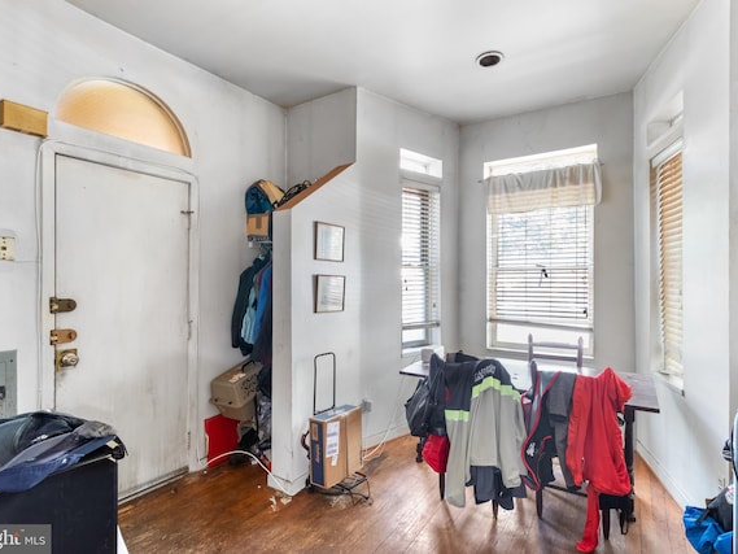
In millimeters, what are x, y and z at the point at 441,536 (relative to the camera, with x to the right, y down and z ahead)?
(393, 1396, 2120)

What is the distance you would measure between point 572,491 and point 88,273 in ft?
10.0

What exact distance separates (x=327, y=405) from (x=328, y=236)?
4.08 ft

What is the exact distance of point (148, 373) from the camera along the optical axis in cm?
263

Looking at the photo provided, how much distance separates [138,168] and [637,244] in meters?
3.70

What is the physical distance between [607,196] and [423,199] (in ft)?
5.16

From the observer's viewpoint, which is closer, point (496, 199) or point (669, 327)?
point (669, 327)

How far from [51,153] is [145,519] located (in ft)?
6.93

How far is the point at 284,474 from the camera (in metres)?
2.61

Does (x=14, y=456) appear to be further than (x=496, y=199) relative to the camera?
No

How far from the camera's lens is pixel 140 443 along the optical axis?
8.46 feet

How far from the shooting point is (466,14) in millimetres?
2281

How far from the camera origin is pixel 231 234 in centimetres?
316

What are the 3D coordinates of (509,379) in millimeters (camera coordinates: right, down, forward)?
(747, 545, 2090)

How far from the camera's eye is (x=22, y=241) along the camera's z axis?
2.08 meters

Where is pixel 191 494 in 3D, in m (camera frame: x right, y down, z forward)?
(-1.14, 1.41, 2.57)

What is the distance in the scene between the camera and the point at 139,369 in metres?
2.59

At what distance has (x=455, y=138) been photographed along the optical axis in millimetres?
3988

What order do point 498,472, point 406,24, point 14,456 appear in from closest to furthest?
point 14,456, point 498,472, point 406,24

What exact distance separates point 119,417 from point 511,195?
352cm

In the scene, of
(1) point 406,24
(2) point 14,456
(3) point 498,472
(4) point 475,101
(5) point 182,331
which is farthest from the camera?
(4) point 475,101

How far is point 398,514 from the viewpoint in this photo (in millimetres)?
2333

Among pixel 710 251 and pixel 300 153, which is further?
pixel 300 153
